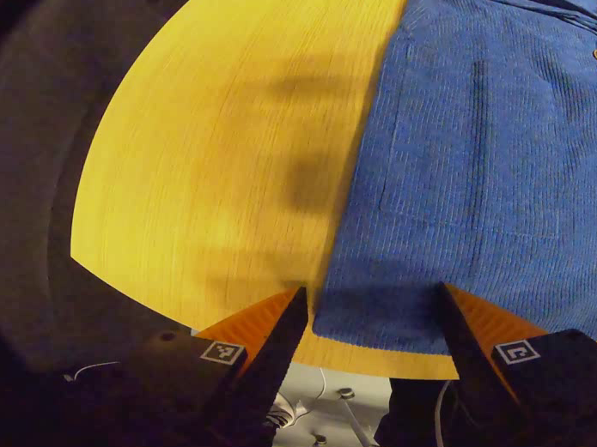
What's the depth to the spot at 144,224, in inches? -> 8.1 in
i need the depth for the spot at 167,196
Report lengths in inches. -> 7.7 in
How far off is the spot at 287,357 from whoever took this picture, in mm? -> 126 mm
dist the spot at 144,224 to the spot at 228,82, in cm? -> 14.3 cm
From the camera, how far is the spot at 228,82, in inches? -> 7.3 in
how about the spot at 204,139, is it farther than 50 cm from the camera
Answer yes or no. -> no
